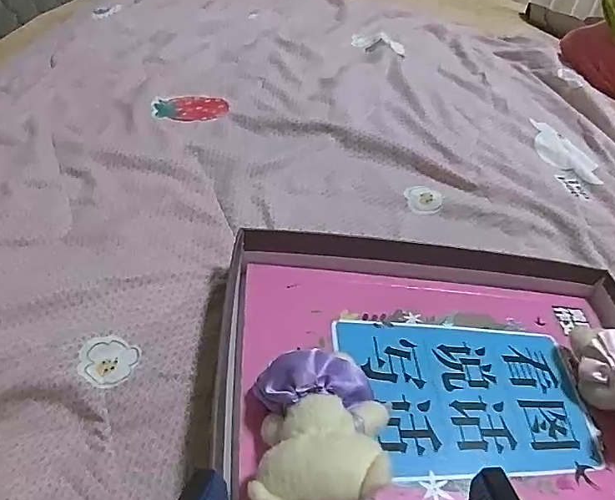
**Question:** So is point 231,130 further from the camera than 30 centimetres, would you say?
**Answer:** yes

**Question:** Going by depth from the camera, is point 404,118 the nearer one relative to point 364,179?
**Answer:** no

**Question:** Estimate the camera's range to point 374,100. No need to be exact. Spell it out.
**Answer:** fifty-six centimetres

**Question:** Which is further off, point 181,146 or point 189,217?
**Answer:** point 181,146

